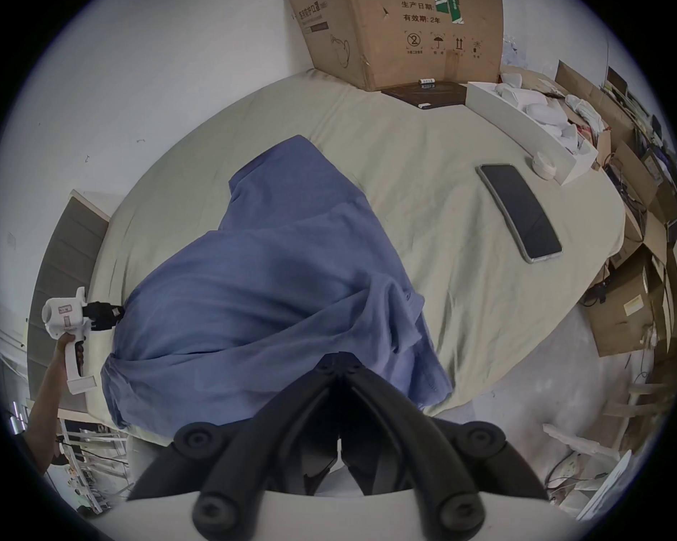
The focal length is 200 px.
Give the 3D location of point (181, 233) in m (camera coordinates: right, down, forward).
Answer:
(-0.304, -0.073, 0.317)

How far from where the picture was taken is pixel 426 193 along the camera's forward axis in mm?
232

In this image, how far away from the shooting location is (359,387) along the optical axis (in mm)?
73

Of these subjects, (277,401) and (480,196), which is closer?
(277,401)

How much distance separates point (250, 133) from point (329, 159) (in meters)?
0.299

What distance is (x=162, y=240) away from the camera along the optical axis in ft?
1.094

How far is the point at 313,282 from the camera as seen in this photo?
0.212m

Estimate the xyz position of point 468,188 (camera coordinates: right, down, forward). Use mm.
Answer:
(173, -108, 222)

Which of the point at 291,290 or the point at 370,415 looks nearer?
the point at 370,415

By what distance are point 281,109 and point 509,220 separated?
58.9 cm

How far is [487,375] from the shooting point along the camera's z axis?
0.144 m

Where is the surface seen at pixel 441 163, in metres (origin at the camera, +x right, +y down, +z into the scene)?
(0.149, -0.154, 0.246)

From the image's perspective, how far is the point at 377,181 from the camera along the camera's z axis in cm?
25.3

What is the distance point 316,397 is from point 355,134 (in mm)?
375

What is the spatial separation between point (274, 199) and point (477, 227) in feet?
0.878

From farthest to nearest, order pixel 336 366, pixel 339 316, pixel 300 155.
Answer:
pixel 300 155 > pixel 339 316 > pixel 336 366

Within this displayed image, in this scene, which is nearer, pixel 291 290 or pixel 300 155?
pixel 291 290

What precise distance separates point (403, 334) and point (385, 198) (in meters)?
0.165

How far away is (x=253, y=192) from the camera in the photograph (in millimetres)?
285

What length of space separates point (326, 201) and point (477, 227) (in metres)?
0.187

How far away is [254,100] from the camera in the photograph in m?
0.573

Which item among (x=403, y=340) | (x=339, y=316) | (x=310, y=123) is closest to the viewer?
(x=403, y=340)

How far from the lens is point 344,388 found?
0.080 meters
